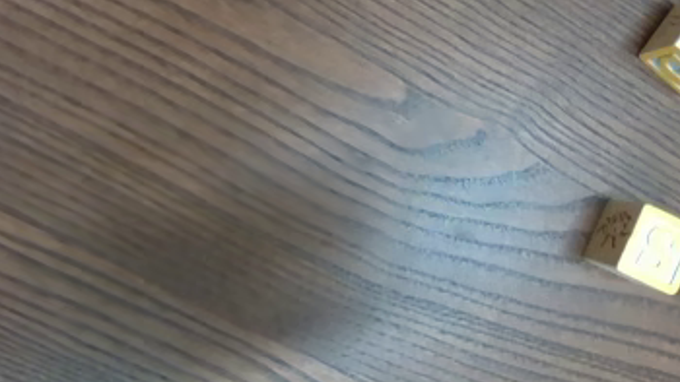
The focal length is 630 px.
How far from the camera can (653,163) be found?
28.2 centimetres

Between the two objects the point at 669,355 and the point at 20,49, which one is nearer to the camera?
the point at 20,49

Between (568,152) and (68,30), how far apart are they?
0.703ft

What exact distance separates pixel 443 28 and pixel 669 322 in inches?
6.85

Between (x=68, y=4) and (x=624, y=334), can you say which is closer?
(x=68, y=4)

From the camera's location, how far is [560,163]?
0.278 metres

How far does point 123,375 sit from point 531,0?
0.773 ft

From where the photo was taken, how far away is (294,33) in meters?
0.266

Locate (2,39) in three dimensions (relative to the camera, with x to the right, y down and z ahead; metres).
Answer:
(-0.129, -0.058, 0.257)

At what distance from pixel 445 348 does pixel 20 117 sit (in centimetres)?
19.8

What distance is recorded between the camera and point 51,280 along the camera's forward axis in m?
0.261

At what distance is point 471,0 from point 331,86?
2.82 inches

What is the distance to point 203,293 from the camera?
26.6 centimetres

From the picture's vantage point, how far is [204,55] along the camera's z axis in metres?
0.263

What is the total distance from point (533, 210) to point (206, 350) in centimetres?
15.4

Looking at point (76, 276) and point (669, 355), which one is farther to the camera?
point (669, 355)

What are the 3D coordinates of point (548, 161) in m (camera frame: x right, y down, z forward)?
(0.094, -0.013, 0.277)

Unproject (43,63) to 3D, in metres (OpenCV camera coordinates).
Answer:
(-0.115, -0.050, 0.258)

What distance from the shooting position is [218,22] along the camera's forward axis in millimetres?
263

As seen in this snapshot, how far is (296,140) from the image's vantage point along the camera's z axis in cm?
26.7

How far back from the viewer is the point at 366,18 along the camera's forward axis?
0.269 m
